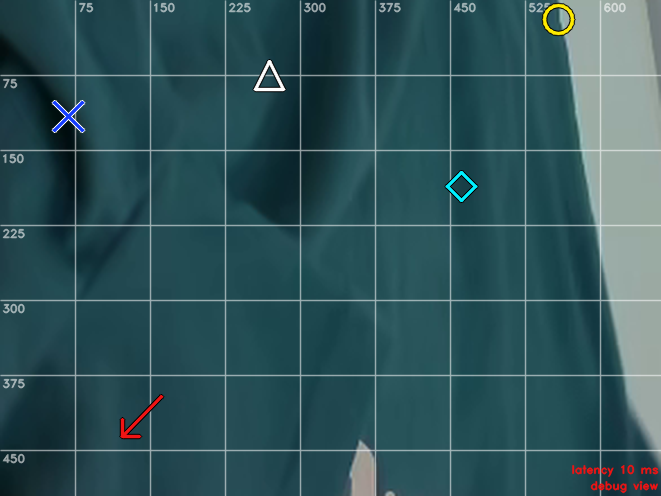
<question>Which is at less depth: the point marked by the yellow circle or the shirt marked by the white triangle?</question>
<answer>the shirt marked by the white triangle</answer>
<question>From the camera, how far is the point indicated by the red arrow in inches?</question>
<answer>9.7 inches</answer>
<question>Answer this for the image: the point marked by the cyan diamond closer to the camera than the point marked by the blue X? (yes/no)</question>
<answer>no</answer>
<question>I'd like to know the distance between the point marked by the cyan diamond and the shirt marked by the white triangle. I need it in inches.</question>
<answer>5.7 inches</answer>
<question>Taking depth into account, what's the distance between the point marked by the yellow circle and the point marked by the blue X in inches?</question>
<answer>18.7 inches</answer>
